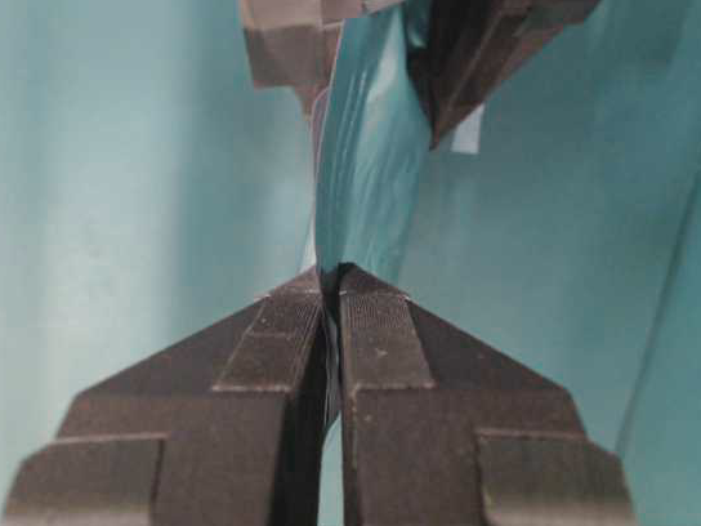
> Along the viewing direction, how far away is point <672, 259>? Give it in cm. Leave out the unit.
32.1
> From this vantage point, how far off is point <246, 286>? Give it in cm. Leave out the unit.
32.0
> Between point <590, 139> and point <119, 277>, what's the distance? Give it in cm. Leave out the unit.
18.1
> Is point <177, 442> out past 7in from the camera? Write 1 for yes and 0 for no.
0
